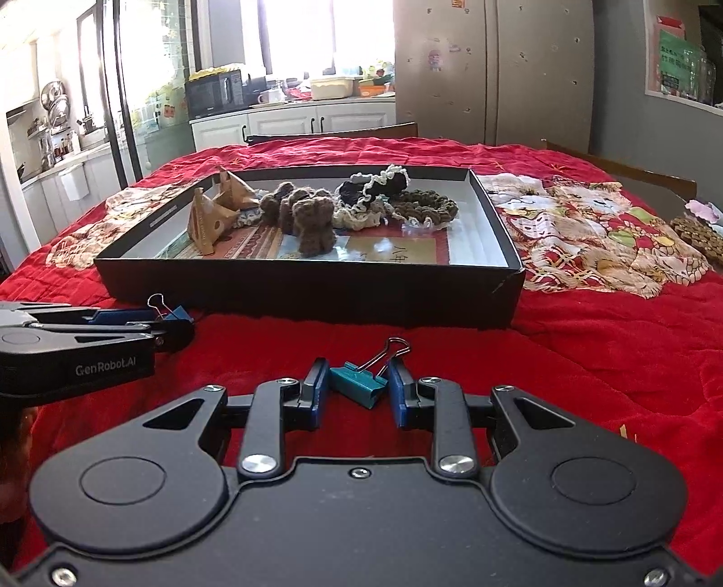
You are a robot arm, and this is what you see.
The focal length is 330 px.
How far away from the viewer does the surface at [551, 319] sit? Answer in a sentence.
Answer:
The depth is 0.192 metres.
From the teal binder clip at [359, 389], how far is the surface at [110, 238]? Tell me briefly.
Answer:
Around 0.409 metres, point to point.
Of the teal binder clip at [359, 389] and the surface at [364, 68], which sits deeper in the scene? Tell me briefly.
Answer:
The surface at [364, 68], I'd say.
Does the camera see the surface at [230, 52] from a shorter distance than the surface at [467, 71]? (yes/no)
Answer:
No
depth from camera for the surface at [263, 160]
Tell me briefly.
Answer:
Looks like 0.560 metres.
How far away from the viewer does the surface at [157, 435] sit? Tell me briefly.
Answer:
0.057 metres from the camera.
